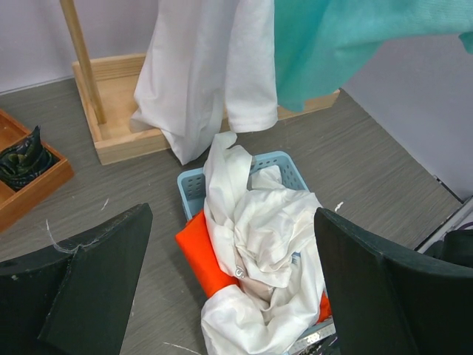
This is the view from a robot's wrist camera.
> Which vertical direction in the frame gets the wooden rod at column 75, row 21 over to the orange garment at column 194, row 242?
down
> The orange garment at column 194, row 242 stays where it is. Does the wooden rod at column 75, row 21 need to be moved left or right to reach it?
right
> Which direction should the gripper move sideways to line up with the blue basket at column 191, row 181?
left
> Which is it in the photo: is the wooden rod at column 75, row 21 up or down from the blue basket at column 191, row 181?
up
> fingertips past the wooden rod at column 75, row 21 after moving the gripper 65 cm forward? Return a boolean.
True
